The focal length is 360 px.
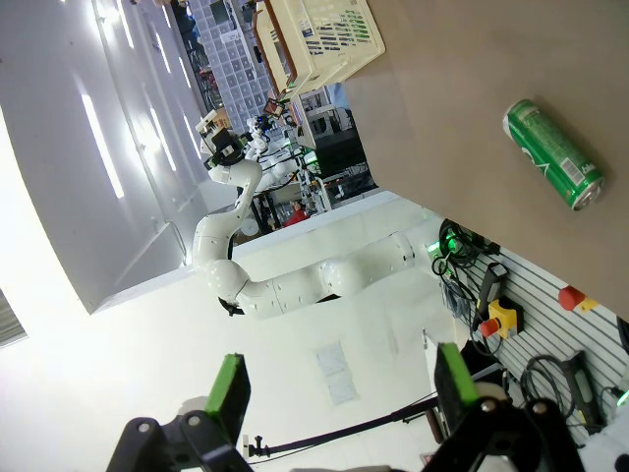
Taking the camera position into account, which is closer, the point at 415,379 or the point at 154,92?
the point at 415,379

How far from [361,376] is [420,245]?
5.538 ft

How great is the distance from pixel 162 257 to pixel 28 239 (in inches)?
70.98

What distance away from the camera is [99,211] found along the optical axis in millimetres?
2494

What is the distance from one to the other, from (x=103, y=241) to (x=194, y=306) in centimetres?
107.9

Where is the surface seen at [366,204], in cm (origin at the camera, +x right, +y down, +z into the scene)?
(30.2, -24.1, 205.5)

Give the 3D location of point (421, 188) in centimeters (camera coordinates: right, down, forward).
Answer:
(24.6, -13.2, 79.0)

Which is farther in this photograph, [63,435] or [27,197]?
[63,435]

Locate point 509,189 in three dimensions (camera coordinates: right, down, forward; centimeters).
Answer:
(28.7, -8.2, 46.5)

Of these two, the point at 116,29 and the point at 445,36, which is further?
the point at 116,29

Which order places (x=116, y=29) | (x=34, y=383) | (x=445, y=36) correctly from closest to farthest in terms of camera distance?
(x=445, y=36) → (x=34, y=383) → (x=116, y=29)

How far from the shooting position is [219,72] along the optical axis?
624.5 centimetres

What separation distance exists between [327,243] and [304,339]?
0.67 meters

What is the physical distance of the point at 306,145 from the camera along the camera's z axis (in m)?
3.04

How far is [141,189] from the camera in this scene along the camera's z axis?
3.46 metres

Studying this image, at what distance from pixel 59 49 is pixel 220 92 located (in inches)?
173.81

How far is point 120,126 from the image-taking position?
3.28 m

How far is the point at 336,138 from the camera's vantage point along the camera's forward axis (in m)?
3.35

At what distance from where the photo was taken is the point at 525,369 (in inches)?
29.60

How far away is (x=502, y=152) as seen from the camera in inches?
17.65

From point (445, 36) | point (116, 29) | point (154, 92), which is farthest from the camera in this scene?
point (154, 92)

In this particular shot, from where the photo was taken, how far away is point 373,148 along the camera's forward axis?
1.01 metres

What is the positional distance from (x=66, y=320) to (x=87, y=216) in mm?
808
